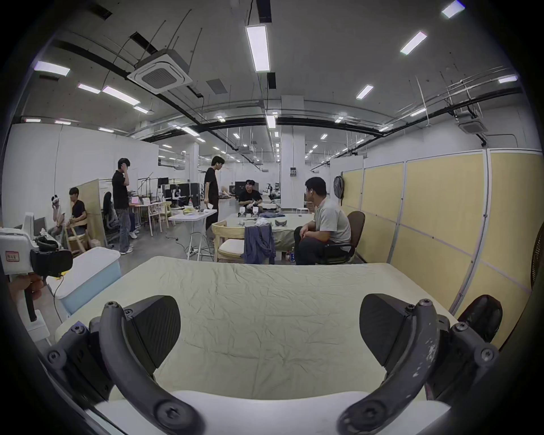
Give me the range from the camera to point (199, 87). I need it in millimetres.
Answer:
4640 mm
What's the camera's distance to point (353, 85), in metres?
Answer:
4.370 m
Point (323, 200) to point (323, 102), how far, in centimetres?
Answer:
719.2 cm
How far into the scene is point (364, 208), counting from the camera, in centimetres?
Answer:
218.1 cm
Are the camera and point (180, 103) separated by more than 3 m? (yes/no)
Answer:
Yes
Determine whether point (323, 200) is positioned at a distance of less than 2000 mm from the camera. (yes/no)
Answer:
Yes
